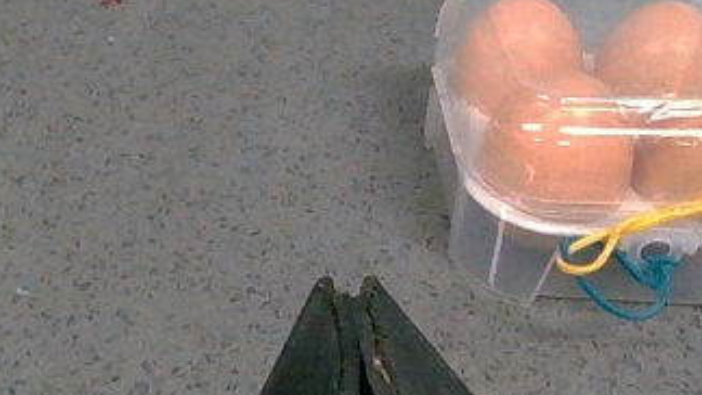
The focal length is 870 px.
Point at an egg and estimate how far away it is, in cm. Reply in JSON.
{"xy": [521, 44], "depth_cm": 26.2}
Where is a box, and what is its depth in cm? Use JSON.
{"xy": [601, 103], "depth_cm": 23.1}
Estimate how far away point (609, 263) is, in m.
0.25
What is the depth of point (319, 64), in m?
0.36
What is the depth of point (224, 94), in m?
0.34
